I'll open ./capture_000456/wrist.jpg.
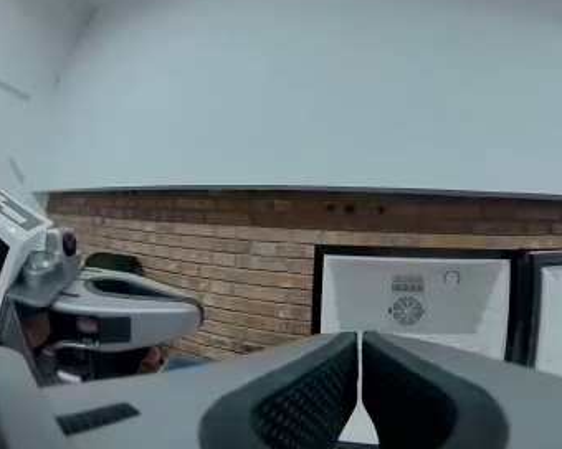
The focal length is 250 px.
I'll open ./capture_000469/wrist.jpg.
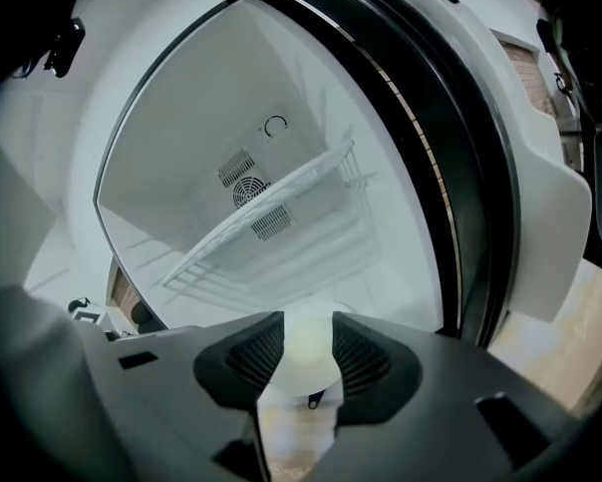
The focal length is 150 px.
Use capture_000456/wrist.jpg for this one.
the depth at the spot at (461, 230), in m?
0.736
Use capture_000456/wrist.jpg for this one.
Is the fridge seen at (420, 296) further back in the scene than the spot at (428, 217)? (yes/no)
No
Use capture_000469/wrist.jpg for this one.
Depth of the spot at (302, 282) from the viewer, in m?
0.359
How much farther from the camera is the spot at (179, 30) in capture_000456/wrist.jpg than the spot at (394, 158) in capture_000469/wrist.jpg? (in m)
1.131
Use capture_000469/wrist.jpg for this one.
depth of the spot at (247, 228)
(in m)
0.334
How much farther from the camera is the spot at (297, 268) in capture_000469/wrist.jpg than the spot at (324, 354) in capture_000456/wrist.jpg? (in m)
0.265
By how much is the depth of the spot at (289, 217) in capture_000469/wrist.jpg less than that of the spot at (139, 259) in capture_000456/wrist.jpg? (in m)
0.982
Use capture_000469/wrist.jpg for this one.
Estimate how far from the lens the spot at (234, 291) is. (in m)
0.363
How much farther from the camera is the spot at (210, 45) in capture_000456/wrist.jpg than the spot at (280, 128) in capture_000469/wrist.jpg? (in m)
0.841
